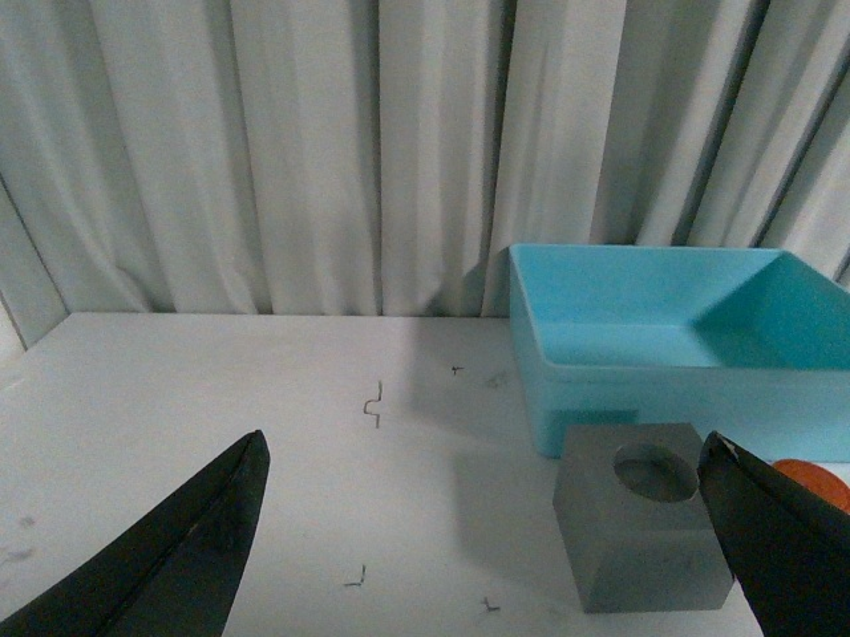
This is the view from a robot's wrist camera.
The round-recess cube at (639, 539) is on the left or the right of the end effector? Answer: Right.
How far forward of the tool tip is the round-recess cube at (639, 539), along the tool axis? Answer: 11.9 centimetres.
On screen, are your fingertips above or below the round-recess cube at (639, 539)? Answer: Above.
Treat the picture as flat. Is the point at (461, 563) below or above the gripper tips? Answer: Below.
